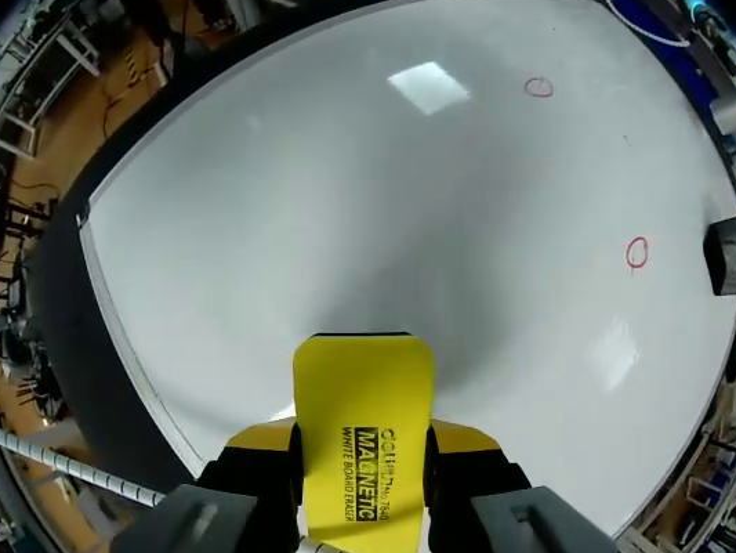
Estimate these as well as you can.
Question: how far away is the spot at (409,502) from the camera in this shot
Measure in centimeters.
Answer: I'd say 8.0 centimeters.

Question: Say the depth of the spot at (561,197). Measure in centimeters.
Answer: I'd estimate 16.0 centimeters.

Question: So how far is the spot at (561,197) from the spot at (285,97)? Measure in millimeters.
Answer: They're about 200 millimeters apart.

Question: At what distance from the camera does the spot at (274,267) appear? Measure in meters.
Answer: The depth is 0.155 meters.

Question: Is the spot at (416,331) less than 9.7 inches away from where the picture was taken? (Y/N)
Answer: Y

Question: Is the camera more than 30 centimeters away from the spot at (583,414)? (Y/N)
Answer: N

